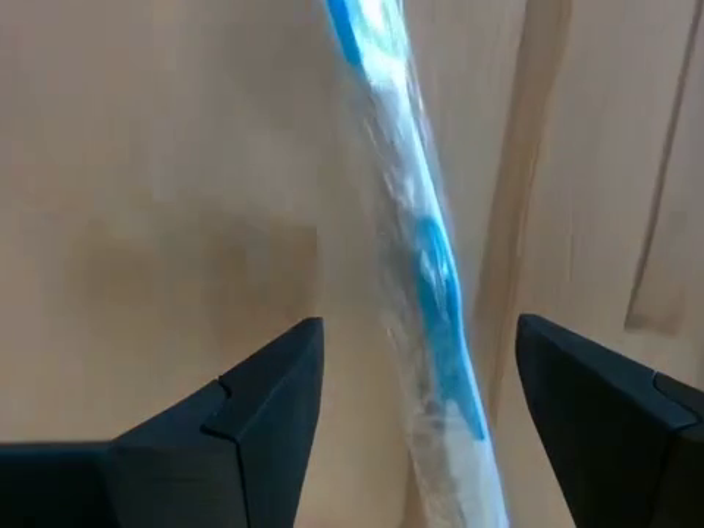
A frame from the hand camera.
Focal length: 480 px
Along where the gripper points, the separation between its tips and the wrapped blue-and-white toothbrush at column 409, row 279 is 2.3 cm.
